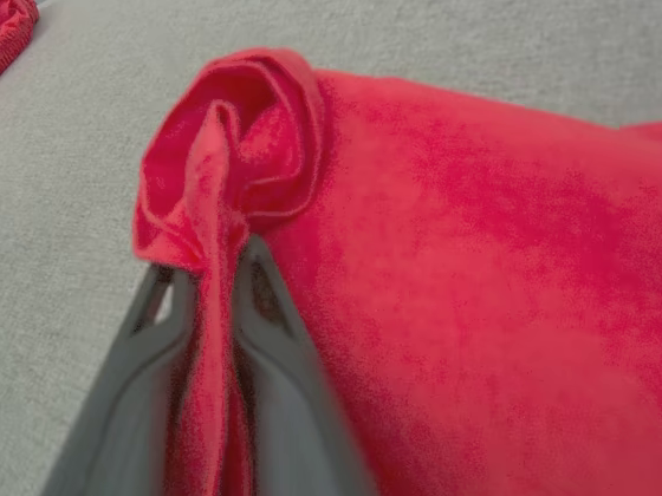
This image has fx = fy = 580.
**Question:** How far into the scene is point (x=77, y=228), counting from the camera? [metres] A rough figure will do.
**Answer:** Estimated at 0.24 m.

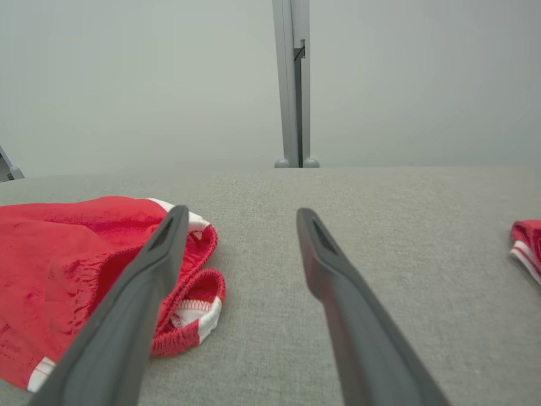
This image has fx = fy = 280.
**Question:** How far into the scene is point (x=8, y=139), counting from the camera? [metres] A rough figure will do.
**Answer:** Estimated at 0.82 m.

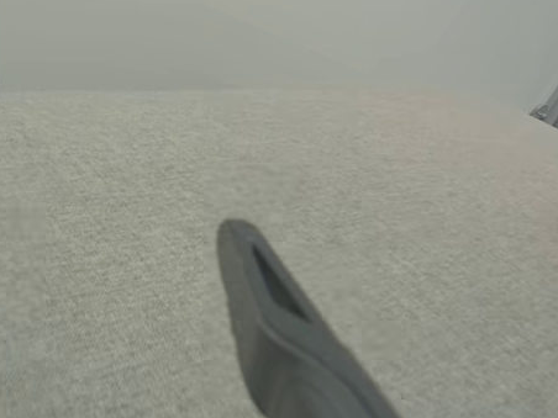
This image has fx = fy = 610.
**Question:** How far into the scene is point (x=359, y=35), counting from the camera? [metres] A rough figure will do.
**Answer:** Estimated at 0.83 m.

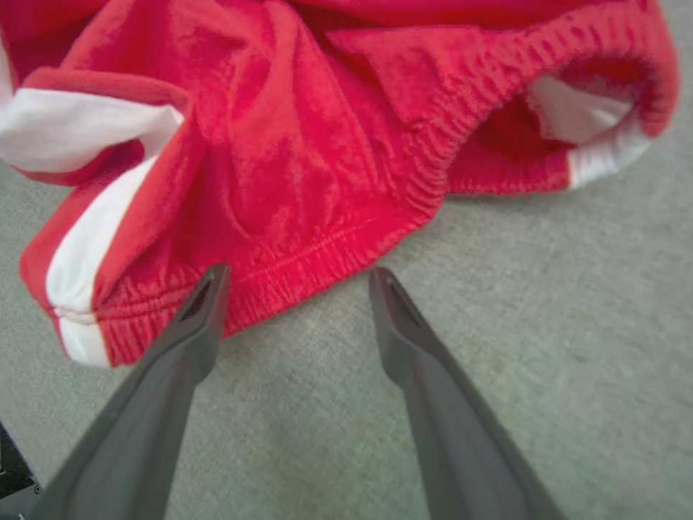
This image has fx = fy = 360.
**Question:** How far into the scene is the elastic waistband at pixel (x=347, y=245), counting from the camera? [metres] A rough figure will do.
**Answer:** Estimated at 0.11 m.

